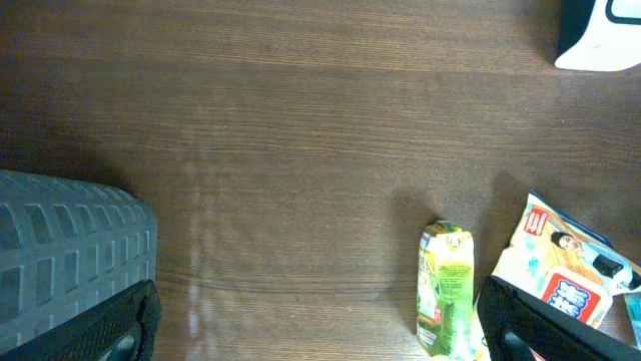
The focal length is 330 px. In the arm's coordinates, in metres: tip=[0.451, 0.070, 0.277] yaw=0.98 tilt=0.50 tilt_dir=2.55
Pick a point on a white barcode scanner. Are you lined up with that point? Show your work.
White barcode scanner: pixel (599, 35)
Where the gripper would land: (321, 220)
Gap right in the image: about 0.287 m
Gap up in the image: about 0.199 m
Image right, in the arm's axes = (cos(yaw), sin(yaw)) = (cos(0.98), sin(0.98)) = (0.557, 0.830)
Image up, in the arm's axes = (-sin(yaw), cos(yaw)) = (-0.830, 0.557)
Move = gap right * image right + gap up * image up = 0.287 * (0.557, 0.830) + 0.199 * (-0.830, 0.557) = (-0.005, 0.349) m
New position = tip + move = (0.451, 0.070) + (-0.005, 0.349) = (0.446, 0.419) m
Length of the move = sqrt((-0.005)^2 + 0.349^2) = 0.349 m
Lined up (within 0.02 m)? 0.349 >= 0.02, so no
